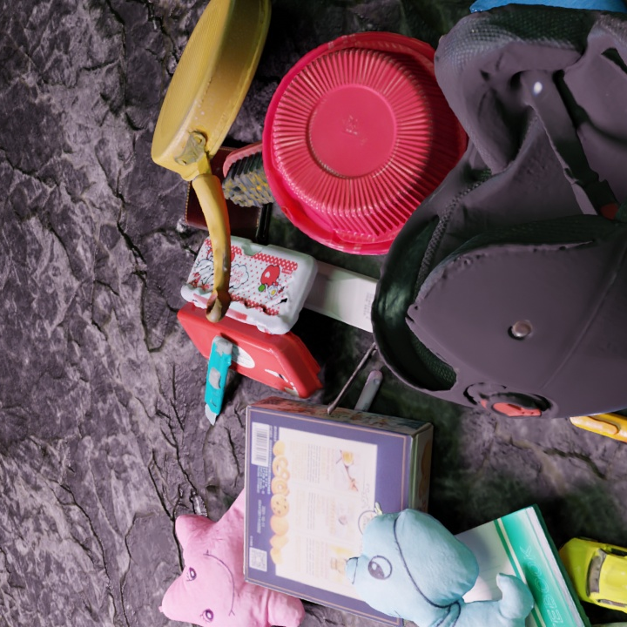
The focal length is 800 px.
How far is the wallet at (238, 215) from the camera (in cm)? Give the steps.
Edge pixels: (238, 147), (238, 236)
Actual span ≈ 9.7 cm
Span in pixels = 236 − 147 = 89 px
Distance = focal length × actual span ÷ span in pixels = 800 × 9.7 ÷ 89 = 87.2 cm
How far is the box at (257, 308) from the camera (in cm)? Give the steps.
Edge pixels: (249, 240), (249, 378)
Actual span ≈ 14.0 cm
Span in pixels = 378 − 240 = 138 px
Distance = focal length × actual span ÷ span in pixels = 800 × 14.0 ÷ 138 = 81.2 cm
